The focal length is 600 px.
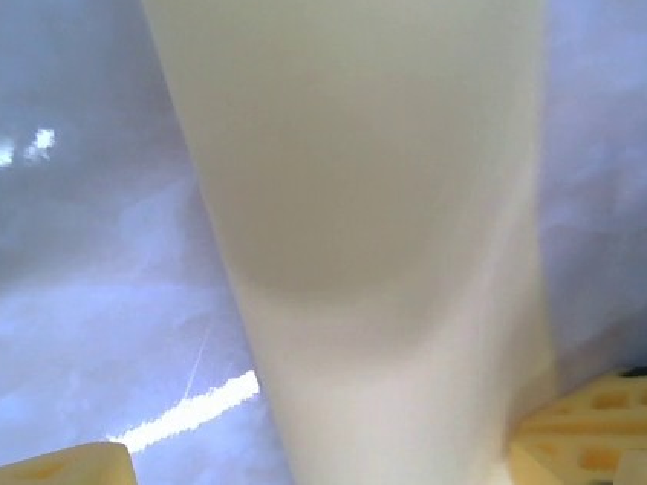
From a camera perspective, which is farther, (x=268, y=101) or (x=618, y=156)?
(x=618, y=156)

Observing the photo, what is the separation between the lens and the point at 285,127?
128mm

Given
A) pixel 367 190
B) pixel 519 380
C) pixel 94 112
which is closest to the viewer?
pixel 94 112

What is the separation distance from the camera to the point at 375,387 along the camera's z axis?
0.155 meters

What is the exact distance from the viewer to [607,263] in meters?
0.165

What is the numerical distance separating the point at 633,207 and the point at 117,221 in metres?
0.134

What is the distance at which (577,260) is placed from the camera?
6.37 inches

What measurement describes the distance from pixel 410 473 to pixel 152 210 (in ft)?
0.333

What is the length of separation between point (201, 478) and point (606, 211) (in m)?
0.127

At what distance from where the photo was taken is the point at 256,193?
0.131 m

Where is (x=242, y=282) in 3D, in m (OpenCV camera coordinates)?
(-0.018, 0.009, 0.136)

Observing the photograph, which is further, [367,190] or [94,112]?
[367,190]

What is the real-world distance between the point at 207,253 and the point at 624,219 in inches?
4.48

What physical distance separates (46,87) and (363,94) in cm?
6.2

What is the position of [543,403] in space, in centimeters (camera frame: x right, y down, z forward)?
(6.6, 4.8, 17.4)

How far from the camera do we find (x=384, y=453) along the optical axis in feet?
0.530

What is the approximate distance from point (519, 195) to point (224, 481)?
10.3 centimetres

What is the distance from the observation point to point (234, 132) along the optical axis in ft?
0.412

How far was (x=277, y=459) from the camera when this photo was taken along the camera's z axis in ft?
0.501

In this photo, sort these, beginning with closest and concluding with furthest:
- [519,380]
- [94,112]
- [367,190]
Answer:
1. [94,112]
2. [367,190]
3. [519,380]

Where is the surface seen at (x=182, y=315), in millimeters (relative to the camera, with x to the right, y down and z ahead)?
(-31, 16, 134)

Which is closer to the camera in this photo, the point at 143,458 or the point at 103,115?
the point at 103,115

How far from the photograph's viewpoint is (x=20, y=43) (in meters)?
0.111
